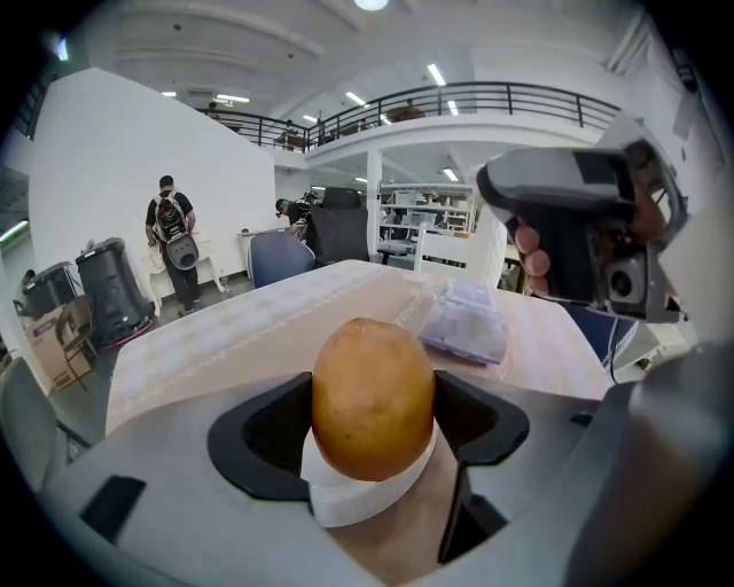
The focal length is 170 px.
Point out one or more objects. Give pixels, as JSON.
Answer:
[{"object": "bun", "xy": [373, 399]}, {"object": "plate", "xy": [359, 499]}]

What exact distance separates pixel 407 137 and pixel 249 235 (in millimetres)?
3030

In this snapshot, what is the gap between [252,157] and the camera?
6.333ft

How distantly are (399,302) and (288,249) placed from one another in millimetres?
843

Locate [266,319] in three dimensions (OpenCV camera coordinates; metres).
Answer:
(-0.163, 0.045, 0.248)

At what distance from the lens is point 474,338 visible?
0.162m

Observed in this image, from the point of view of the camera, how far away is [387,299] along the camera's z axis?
12.94 inches

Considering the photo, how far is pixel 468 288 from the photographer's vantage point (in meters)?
0.212

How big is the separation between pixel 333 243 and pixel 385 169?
4389 millimetres

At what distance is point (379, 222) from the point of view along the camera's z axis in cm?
361.6

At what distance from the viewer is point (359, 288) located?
370mm

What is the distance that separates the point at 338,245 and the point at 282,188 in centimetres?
478.6

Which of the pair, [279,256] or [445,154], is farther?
[445,154]

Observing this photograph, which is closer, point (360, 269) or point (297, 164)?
point (360, 269)

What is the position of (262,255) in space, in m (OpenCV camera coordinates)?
(-0.549, -0.183, 0.789)

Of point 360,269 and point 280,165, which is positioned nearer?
point 360,269

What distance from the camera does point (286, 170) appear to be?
13.978ft

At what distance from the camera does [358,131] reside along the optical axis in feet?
10.513
